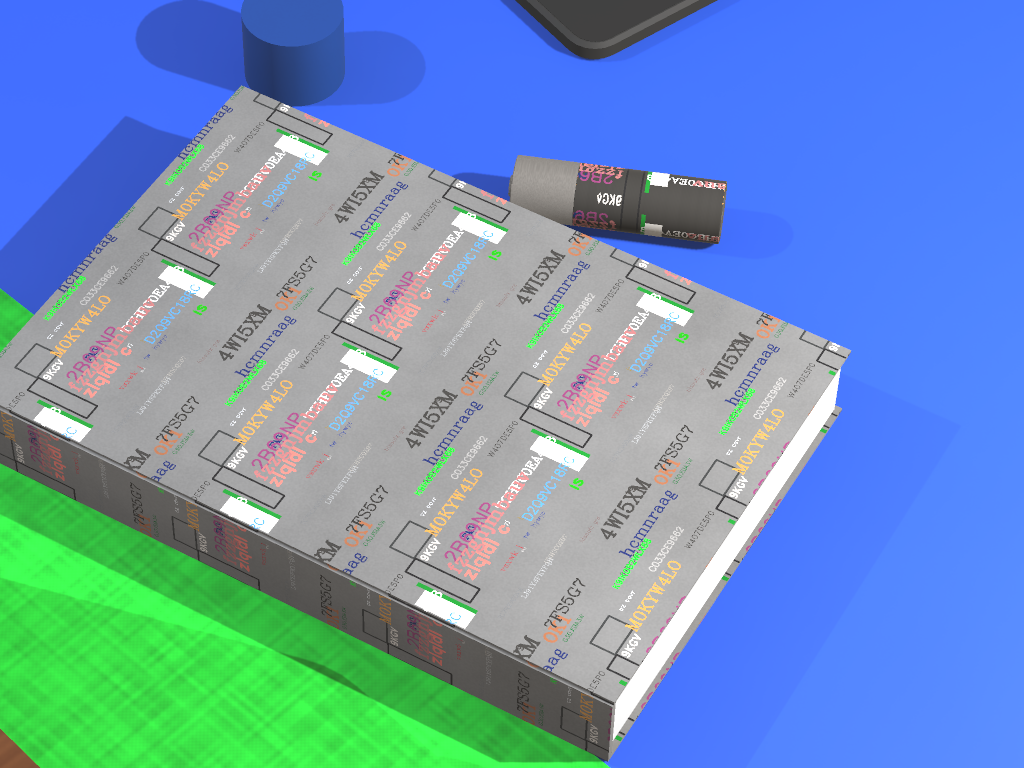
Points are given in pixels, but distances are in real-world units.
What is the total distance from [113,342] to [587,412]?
148 millimetres

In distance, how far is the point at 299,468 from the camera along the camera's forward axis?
3.150 feet

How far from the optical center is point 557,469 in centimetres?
96.2

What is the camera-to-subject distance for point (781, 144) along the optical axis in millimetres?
1094

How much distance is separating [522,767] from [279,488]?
4.37 inches

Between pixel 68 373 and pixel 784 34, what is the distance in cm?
29.9

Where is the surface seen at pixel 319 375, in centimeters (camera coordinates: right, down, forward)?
(-5.9, -0.3, 98.4)

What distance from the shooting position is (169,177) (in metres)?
1.04

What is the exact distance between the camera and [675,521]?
0.95m

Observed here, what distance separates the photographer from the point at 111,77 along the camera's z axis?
1.11 m

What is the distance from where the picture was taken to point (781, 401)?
38.62 inches

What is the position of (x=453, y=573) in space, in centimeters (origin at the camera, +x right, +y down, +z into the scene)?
(-1.7, 5.5, 93.6)

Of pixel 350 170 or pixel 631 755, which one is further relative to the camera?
pixel 350 170

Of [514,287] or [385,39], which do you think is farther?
[385,39]

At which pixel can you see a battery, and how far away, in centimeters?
(620, 198), 105.1 centimeters

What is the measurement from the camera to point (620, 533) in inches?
37.29

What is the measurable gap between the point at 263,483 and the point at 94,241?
0.14m

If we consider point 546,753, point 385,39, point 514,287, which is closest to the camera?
point 546,753
